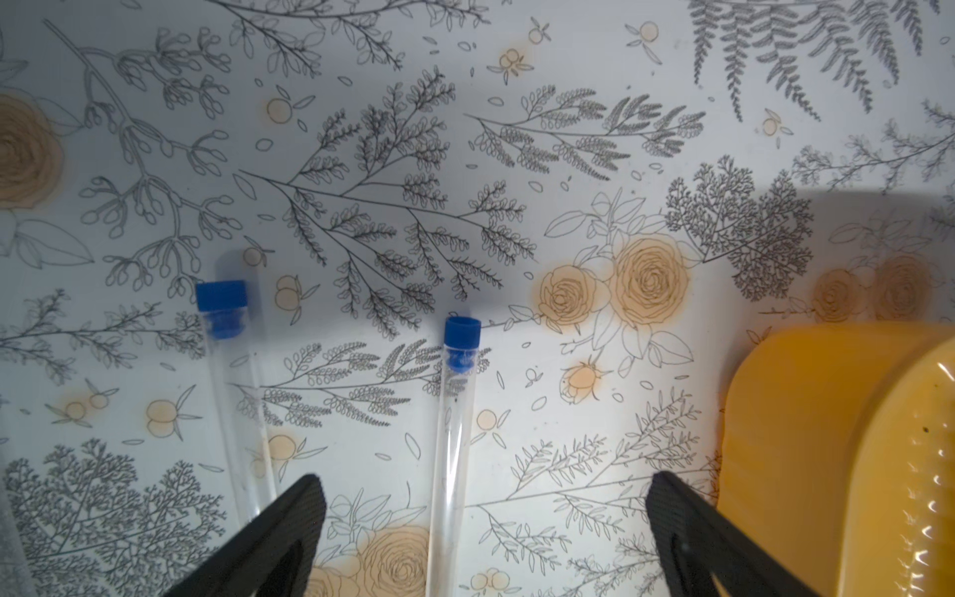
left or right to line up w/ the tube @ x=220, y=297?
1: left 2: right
1: left
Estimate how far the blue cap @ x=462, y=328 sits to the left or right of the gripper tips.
left by 8 millimetres
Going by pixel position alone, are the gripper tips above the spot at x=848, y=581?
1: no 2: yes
2: yes
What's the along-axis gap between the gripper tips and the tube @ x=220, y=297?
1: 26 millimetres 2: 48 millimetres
2: 48 millimetres
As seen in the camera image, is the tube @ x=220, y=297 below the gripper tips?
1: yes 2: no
2: no
